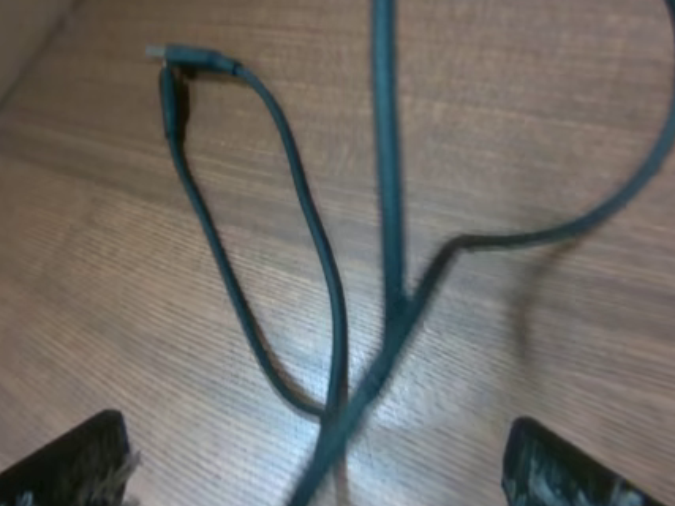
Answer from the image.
Seen from the camera, pixel (127,416) lies at a depth of 186 mm.
The scene depth at pixel (86,241) is 225 mm.
Weighing pixel (370,56) against pixel (599,200) for camera distance, the nearer is pixel (599,200).
The depth of pixel (274,211) is 206 mm.
By my estimate, pixel (70,411) is 192 mm from the camera.
The distance from the camera to pixel (369,196) is 198 mm.
Taking depth into account, pixel (370,56) and pixel (127,416) are 179 mm apart.
Pixel (70,411) lies at a distance from pixel (369,196) of about 142 mm.
